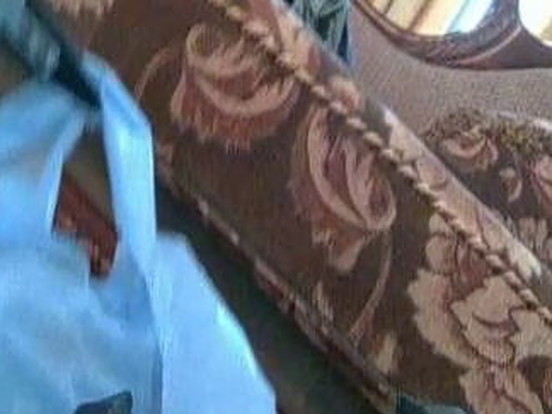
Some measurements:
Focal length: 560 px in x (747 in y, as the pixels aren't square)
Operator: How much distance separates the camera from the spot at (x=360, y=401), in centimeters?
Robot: 71.3cm
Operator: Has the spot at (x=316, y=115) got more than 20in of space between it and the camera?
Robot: yes
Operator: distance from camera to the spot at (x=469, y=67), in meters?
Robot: 1.584m
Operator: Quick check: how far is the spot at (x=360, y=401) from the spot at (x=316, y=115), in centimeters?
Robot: 27.9cm
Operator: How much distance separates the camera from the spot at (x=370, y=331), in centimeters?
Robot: 62.6cm
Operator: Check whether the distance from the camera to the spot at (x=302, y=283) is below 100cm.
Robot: yes
